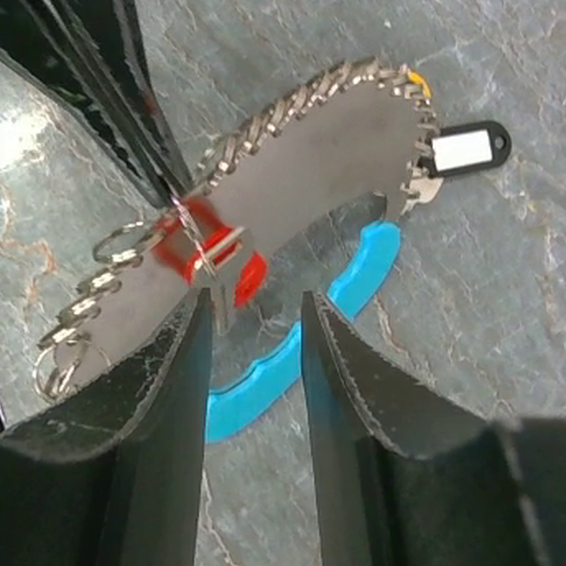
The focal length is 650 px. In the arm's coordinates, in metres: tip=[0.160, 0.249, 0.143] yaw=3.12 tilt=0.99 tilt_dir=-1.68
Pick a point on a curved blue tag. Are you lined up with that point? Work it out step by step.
Curved blue tag: at (237, 405)
Where the gripper would land if it went straight down: (236, 302)
Gap right in the image ≈ 0.005 m
Gap up in the image ≈ -0.042 m
Image right, in the arm's axes = (cos(yaw), sin(yaw)) = (cos(3.12), sin(3.12)) = (-1.000, 0.022)
Image up, in the arm's axes = (-sin(yaw), cos(yaw)) = (-0.022, -1.000)
Move = gap right × image right + gap up × image up = 0.005 × (-1.000, 0.022) + (-0.042) × (-0.022, -1.000) = (-0.004, 0.042) m
New position = tip + move = (0.160, 0.249) + (-0.004, 0.042) = (0.156, 0.291) m
Length of the move = √((-0.004)² + 0.042²) = 0.042 m
Lined up (within 0.02 m)? 0.042 ≥ 0.02, so no
